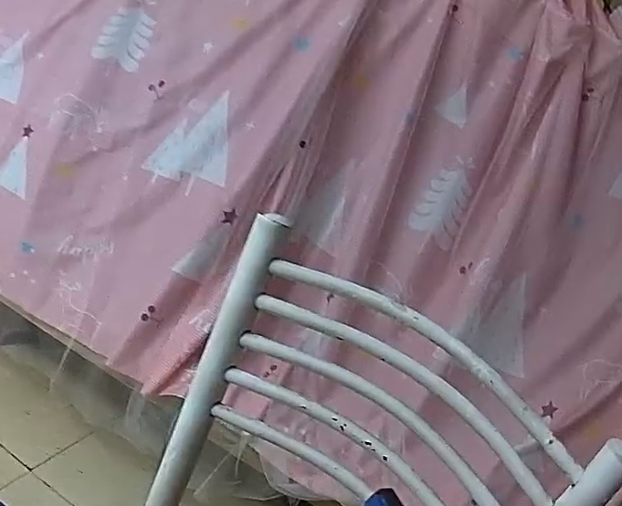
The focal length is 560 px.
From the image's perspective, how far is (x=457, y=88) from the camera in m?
1.132

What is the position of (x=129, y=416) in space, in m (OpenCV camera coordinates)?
(-0.413, 0.374, 1.200)

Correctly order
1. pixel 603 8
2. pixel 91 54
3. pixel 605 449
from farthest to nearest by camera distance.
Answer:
pixel 91 54
pixel 603 8
pixel 605 449

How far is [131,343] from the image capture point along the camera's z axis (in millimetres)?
1173

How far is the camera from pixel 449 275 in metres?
1.168

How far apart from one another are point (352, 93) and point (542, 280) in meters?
0.549

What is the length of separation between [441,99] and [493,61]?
0.478ft

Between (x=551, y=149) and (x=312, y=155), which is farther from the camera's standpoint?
(x=312, y=155)

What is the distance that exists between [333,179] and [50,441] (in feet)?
3.023

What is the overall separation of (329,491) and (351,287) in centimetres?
70.7

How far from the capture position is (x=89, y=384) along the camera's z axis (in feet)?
4.035

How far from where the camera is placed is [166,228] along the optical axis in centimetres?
119.5

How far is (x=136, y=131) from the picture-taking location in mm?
1236

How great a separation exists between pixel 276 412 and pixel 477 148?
0.689 m

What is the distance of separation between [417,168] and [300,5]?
0.430 meters

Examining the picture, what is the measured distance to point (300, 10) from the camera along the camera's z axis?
1.163 m

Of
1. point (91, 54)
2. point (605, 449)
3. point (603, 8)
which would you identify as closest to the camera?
point (605, 449)

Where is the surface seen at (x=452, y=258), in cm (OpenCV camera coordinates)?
(30.0, 0.3, 116.7)

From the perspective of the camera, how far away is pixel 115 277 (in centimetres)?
121.3

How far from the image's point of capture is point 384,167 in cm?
117.0

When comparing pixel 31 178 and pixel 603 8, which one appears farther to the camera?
pixel 31 178

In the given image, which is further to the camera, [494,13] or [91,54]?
[91,54]

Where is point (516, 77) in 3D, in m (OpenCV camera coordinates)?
(0.439, -0.375, 1.086)
